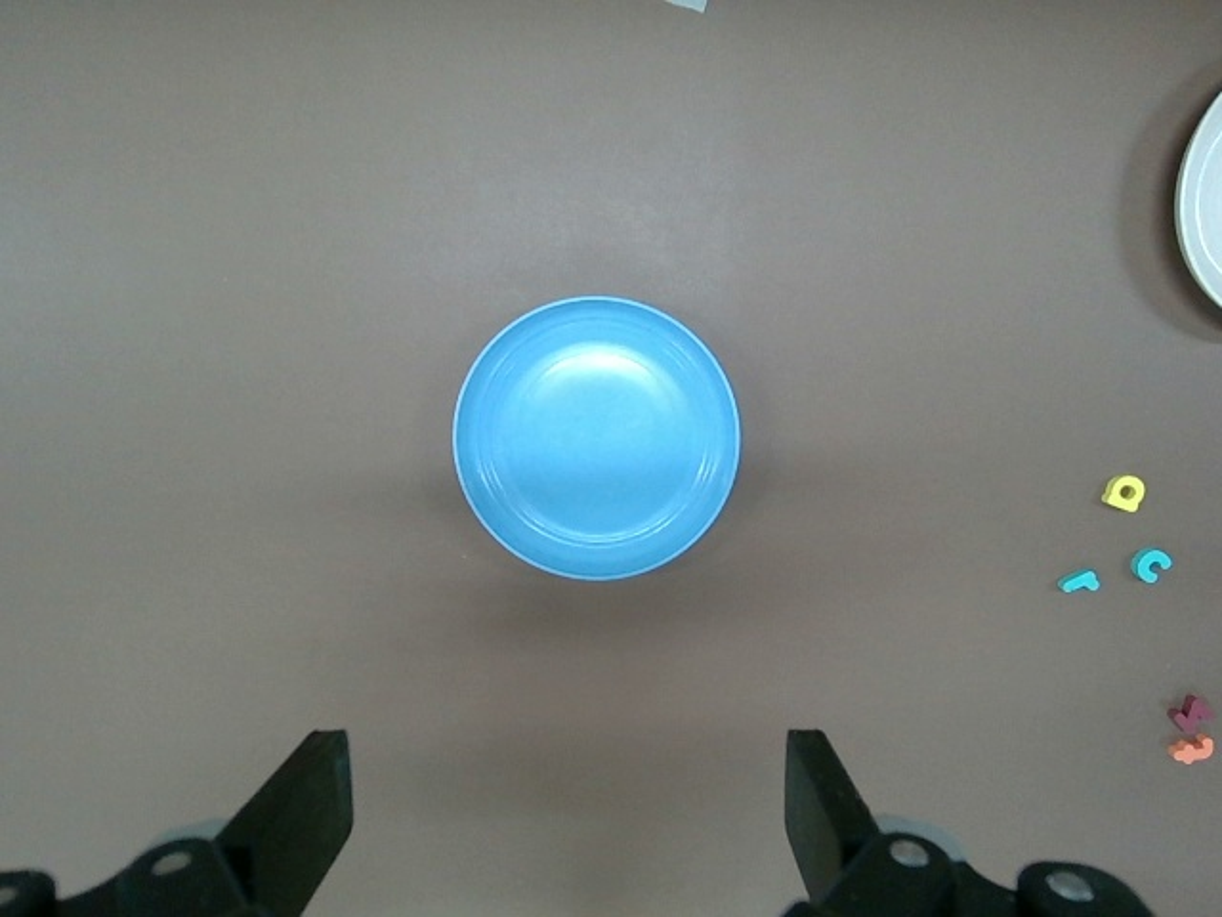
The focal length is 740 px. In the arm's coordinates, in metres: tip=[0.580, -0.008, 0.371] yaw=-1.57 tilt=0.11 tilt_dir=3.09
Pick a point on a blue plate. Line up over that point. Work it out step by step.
Blue plate: at (596, 419)
Where the gripper would land: (605, 450)
Gap right in the picture ≈ -0.006 m
Gap up in the picture ≈ 0.023 m
Picture right, in the arm's axes = (cos(yaw), sin(yaw)) = (cos(-1.57), sin(-1.57)) = (0.001, -1.000)
Picture up, in the arm's axes = (-sin(yaw), cos(yaw)) = (1.000, 0.001)
Move = gap right × picture right + gap up × picture up = -0.006 × (0.001, -1.000) + 0.023 × (1.000, 0.001) = (0.023, 0.006) m
Goal = tip + move = (0.580, -0.008) + (0.023, 0.006) = (0.603, -0.002) m
Length of the move = √(0.023² + 0.006²) = 0.024 m
Lined up before moving (within 0.02 m)? 0.024 ≥ 0.02, so no
